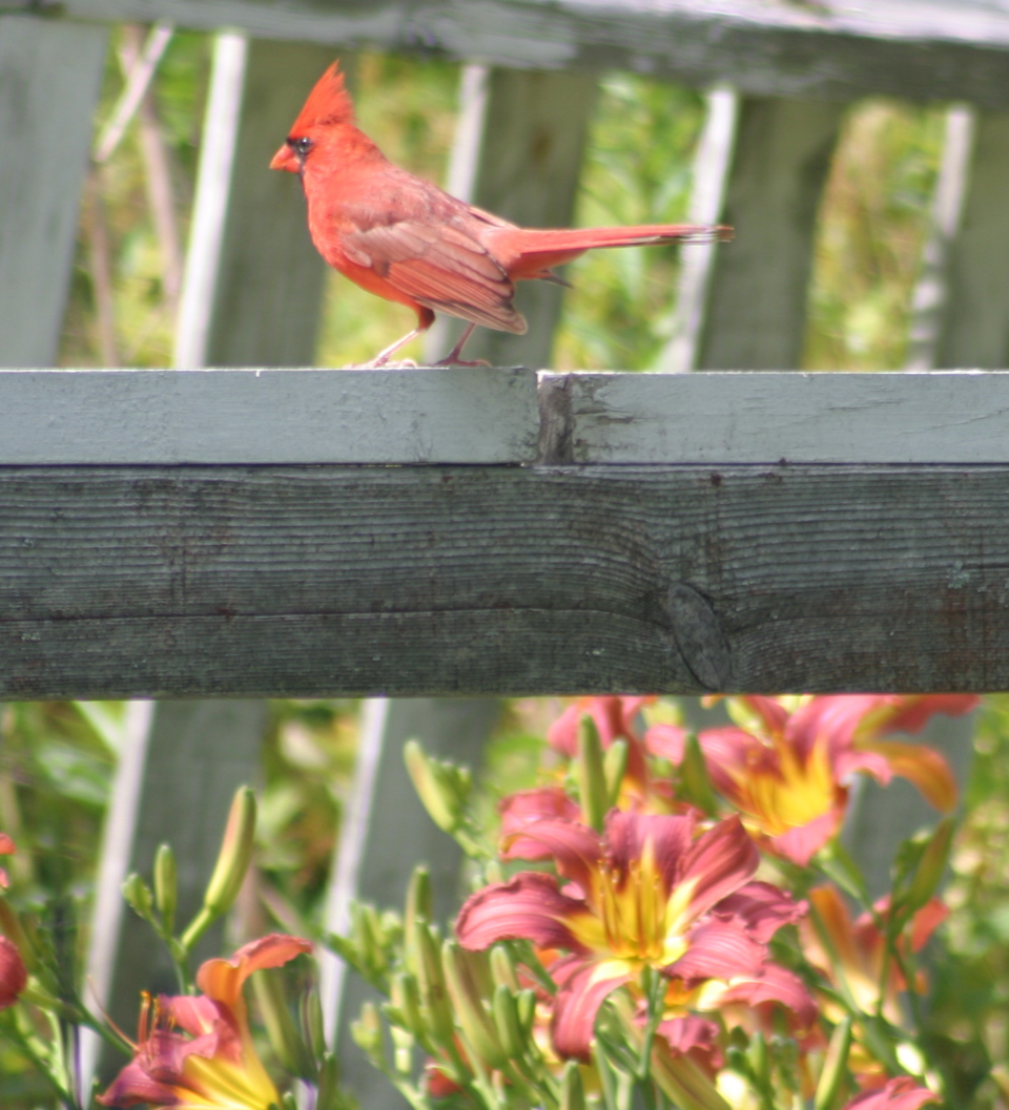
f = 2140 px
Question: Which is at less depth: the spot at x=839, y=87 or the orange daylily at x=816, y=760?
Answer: The orange daylily at x=816, y=760

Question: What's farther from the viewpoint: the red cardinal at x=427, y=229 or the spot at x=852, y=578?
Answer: The red cardinal at x=427, y=229

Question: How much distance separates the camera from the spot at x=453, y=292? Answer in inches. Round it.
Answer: 33in

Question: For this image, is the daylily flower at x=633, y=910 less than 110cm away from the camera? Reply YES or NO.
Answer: YES

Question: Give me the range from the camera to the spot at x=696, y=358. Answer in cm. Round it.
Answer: 120cm

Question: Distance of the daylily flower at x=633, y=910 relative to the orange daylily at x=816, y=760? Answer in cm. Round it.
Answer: 12cm

